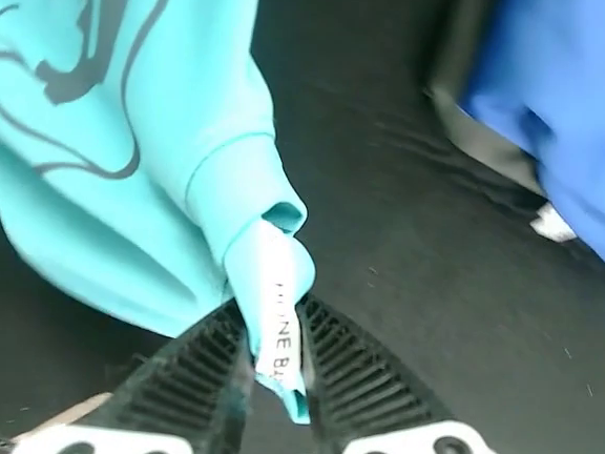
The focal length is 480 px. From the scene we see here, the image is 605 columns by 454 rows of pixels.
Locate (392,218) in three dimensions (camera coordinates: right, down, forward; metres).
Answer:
(0.051, -0.005, 0.273)

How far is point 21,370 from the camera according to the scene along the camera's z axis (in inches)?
10.66

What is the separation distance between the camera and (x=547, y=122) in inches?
8.14

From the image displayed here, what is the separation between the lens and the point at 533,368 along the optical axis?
0.301 m

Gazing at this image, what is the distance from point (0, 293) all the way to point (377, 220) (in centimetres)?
21.3

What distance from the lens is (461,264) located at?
0.928ft

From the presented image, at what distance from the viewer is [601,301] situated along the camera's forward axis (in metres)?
0.295

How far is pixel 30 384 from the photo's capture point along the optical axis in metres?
0.273

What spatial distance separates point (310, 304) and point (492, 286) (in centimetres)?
20.0

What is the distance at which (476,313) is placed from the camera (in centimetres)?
29.0

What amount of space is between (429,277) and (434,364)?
56mm

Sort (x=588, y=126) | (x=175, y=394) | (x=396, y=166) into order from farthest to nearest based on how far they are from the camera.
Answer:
(x=396, y=166) > (x=588, y=126) > (x=175, y=394)

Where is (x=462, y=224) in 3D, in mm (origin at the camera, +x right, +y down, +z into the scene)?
(92, -2, 277)

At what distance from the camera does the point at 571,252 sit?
286 millimetres

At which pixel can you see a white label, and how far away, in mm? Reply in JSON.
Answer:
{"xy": [279, 334], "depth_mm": 115}

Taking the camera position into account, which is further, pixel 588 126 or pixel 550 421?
pixel 550 421

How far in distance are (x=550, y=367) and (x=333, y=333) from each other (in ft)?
0.824
